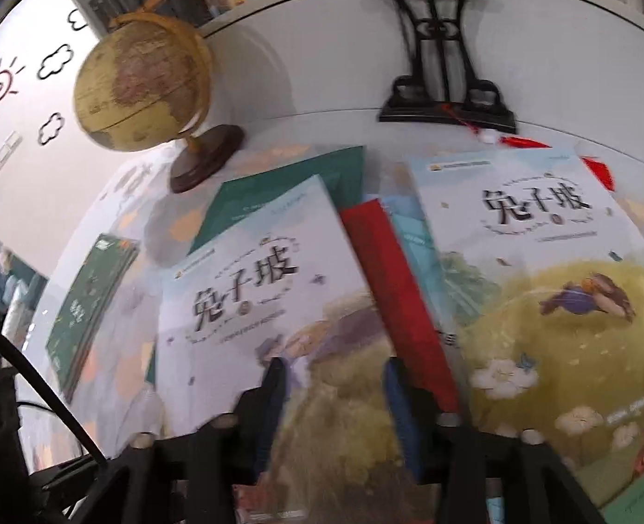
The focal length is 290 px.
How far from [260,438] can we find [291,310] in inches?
3.59

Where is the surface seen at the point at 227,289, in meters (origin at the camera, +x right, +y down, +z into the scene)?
(-0.066, 0.018, 0.192)

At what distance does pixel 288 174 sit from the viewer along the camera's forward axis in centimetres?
26.4

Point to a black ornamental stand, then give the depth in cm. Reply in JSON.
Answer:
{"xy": [446, 103], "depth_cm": 25.7}

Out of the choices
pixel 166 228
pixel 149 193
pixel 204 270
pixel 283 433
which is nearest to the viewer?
pixel 283 433

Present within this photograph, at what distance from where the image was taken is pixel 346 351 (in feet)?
0.429

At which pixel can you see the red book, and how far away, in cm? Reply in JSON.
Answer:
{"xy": [400, 280], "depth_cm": 14.4}

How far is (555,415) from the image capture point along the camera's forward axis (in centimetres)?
7.8

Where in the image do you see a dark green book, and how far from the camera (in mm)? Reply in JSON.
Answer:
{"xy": [89, 308], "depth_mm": 278}

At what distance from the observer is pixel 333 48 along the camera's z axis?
267 millimetres

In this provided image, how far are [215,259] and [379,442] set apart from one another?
0.176m

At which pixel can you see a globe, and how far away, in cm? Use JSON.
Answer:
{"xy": [144, 80], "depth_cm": 21.1}

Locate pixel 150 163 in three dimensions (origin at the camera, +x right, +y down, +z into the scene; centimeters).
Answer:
(-38.3, -22.9, 53.3)

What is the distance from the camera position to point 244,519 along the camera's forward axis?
0.328 ft

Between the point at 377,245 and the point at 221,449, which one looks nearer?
the point at 221,449

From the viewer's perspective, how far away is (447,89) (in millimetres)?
243

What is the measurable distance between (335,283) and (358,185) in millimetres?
95

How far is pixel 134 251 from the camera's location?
31.2 cm

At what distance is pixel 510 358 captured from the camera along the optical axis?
0.335 ft

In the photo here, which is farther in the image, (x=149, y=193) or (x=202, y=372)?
(x=149, y=193)

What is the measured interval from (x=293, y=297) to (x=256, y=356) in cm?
4.0
